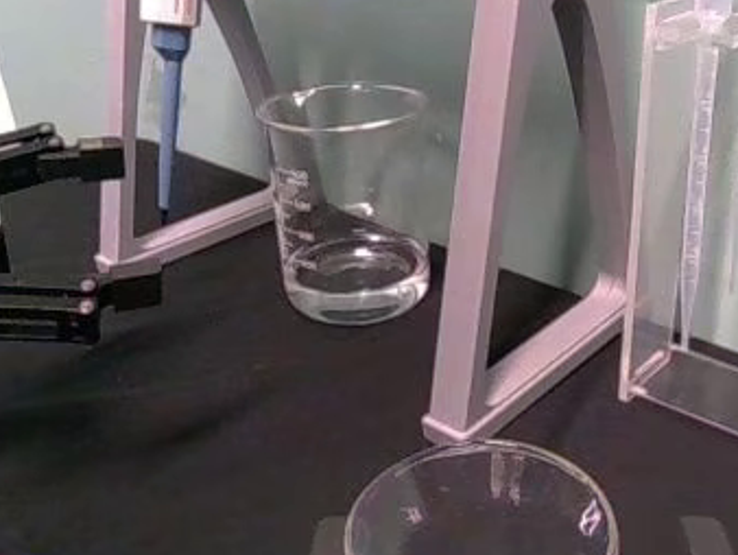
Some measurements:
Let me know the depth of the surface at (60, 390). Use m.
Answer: About 0.458m from the camera.
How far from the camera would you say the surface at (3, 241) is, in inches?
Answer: The surface at (3, 241) sits about 13.1in away.
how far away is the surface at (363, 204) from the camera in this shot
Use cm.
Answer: The camera is 46.4cm from the surface at (363, 204).
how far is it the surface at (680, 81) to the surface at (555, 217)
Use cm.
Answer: Approximately 15.5cm.
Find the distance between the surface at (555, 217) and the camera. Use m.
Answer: It's about 0.500m away.
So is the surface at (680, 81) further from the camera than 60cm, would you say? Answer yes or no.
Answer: No.
